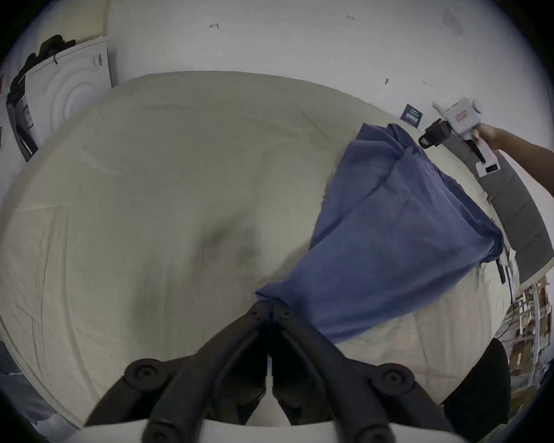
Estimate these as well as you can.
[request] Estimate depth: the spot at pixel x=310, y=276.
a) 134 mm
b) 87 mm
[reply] a) 134 mm
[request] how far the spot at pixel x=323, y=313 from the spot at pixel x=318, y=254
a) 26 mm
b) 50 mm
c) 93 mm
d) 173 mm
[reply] b) 50 mm
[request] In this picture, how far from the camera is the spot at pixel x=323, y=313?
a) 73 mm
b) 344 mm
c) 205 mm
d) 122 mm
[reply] d) 122 mm
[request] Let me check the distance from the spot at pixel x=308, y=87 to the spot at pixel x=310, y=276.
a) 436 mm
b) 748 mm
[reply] b) 748 mm
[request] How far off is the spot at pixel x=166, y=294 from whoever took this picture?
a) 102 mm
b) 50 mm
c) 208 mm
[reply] a) 102 mm
